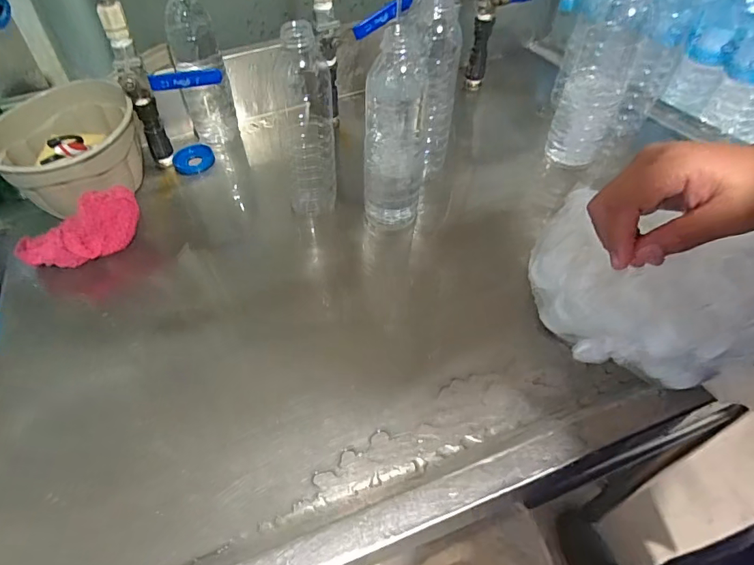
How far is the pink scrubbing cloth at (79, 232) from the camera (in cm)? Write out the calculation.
Edge pixels: (15, 255), (140, 210)
Actual span ~ 14.7 cm
Apparent span = sqrt((140 - 15)**2 + (255 - 210)**2) = 133 px
Focal length ~ 450 px
Distance from the camera = focal length * actual span / apparent span = 450 * 14.7 / 133 = 49.7 cm
